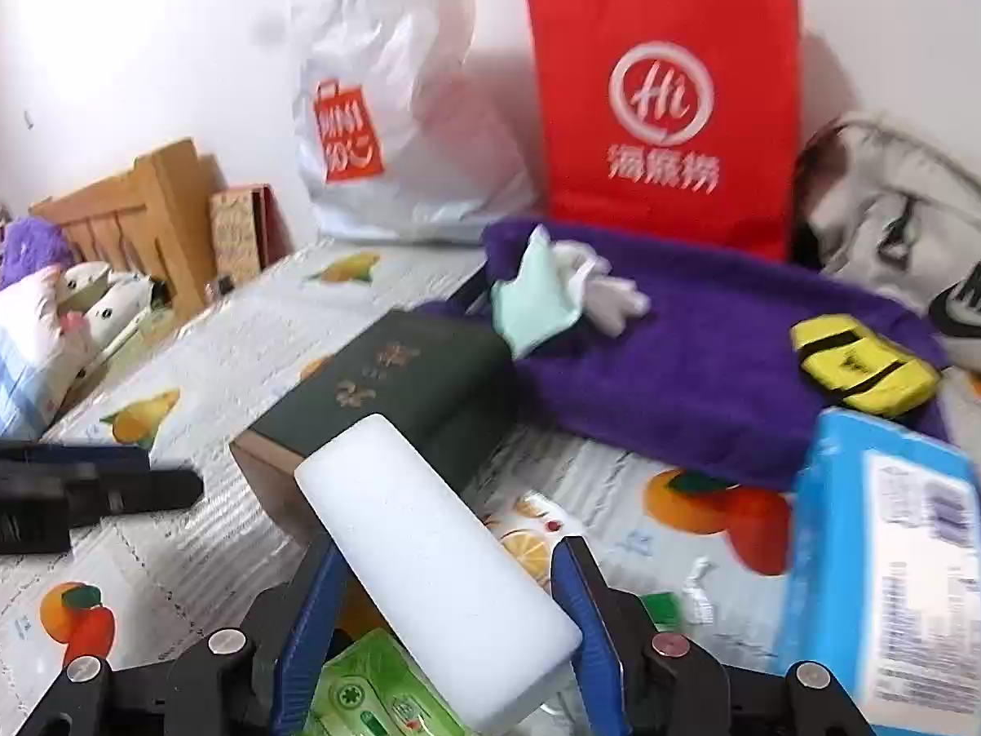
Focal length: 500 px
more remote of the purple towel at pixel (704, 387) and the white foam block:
the purple towel
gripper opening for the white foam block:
29 mm
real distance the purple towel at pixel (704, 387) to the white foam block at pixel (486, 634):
242 mm
